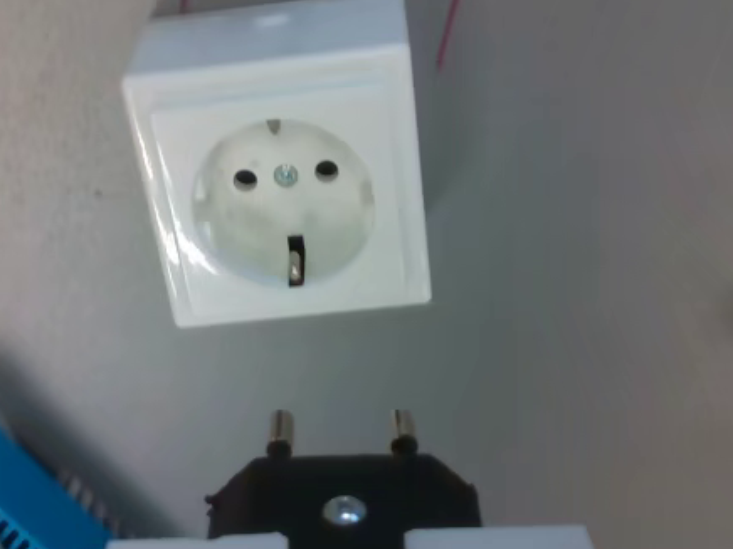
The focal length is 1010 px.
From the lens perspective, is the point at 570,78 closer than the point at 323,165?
No

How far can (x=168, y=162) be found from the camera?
21.2 cm

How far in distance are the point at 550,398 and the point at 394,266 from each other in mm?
99

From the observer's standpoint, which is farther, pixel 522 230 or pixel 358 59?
pixel 522 230

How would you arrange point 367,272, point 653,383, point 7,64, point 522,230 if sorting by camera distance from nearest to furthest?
point 367,272 → point 7,64 → point 522,230 → point 653,383

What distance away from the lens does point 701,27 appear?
0.257m

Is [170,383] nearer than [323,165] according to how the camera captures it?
No

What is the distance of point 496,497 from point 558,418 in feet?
0.111

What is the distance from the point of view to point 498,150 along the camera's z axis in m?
0.268

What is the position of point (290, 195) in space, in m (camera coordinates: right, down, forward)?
(-0.018, -0.018, 0.234)

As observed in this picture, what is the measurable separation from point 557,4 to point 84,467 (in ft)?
0.628

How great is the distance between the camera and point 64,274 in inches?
10.96

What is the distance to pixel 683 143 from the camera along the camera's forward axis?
0.270 meters

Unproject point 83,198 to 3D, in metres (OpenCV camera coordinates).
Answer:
(-0.075, -0.020, 0.268)

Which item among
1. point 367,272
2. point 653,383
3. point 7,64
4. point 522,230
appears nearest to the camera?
point 367,272

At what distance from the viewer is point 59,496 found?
0.298 meters

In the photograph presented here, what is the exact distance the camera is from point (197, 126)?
20.8cm

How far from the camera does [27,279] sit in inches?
10.96

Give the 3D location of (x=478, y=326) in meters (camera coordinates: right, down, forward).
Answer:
(0.032, 0.015, 0.293)

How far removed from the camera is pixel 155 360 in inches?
11.51

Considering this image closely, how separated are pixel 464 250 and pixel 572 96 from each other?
50mm

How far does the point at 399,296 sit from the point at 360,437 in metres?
0.090

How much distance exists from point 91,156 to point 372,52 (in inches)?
3.69
